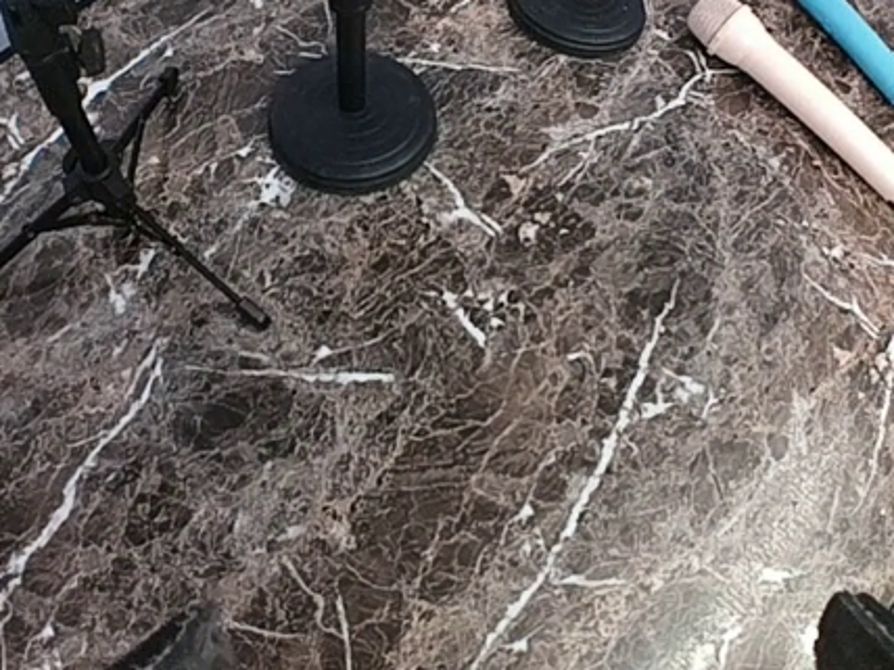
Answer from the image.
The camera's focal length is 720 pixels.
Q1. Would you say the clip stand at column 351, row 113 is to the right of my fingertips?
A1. No.

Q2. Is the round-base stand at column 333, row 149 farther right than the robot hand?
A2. No.

